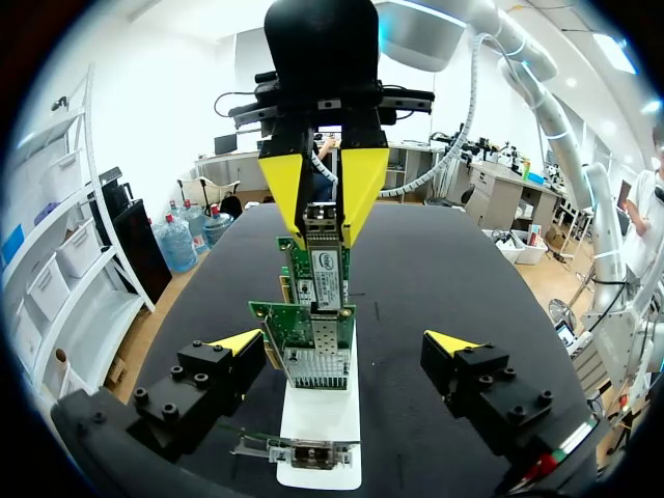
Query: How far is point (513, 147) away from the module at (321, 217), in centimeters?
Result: 316.3 cm
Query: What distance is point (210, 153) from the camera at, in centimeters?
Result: 227.0 cm
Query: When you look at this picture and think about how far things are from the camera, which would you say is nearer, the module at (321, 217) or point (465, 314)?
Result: the module at (321, 217)
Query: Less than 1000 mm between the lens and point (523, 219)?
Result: no
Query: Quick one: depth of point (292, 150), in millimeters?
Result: 106 mm
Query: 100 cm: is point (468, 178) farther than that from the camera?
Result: yes
